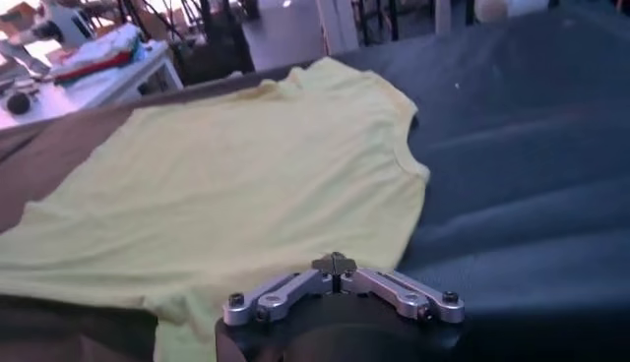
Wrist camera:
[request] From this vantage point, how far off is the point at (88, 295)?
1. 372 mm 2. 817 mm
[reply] 1. 372 mm
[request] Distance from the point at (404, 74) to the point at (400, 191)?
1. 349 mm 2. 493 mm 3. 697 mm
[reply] 1. 349 mm
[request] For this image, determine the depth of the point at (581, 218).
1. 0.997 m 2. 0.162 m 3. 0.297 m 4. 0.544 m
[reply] 3. 0.297 m
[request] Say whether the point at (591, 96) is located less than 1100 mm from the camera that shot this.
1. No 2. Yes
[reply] 2. Yes
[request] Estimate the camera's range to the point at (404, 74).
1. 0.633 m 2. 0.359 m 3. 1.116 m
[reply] 1. 0.633 m
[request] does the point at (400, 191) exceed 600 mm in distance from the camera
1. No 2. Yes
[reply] 1. No
